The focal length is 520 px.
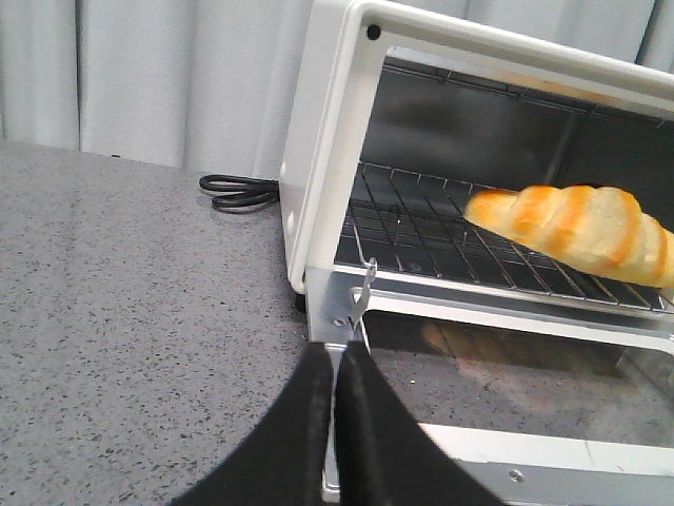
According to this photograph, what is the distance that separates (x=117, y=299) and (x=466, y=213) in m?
0.24

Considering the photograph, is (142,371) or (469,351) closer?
(142,371)

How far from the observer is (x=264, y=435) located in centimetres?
7.5

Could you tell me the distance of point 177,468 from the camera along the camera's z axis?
22.8cm

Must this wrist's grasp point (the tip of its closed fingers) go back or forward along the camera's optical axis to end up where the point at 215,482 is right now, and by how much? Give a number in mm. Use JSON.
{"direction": "back", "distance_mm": 53}

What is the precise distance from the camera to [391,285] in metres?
0.34

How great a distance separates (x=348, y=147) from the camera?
30.0cm

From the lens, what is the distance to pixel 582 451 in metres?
0.24

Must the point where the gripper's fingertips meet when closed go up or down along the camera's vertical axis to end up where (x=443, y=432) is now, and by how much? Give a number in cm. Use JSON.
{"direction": "down", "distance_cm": 5.6}

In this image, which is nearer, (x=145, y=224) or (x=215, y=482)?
(x=215, y=482)

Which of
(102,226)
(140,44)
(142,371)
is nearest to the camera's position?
(142,371)

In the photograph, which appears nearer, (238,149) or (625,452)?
(625,452)

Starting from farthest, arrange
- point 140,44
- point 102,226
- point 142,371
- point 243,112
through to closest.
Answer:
point 243,112 > point 140,44 > point 102,226 > point 142,371

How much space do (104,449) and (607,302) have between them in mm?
333

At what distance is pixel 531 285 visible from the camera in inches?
15.58

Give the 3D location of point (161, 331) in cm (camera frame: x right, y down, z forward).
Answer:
(-10.5, 5.9, 31.1)

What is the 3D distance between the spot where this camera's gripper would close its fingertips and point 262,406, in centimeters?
17.1

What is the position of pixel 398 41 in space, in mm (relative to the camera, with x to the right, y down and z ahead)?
(33, -102, 280)

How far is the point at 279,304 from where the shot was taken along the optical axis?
0.36 m

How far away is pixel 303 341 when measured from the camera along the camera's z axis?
331 mm

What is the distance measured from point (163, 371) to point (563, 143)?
16.11 inches

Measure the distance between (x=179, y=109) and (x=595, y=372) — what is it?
0.46 metres

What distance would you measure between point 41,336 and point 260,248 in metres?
0.19

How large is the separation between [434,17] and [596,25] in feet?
1.46

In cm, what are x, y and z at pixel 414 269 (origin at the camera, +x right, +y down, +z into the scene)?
(5.8, 2.8, 39.5)

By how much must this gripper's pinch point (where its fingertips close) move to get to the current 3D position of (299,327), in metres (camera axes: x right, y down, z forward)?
(-0.025, 0.030, 0.228)

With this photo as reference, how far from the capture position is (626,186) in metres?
0.49
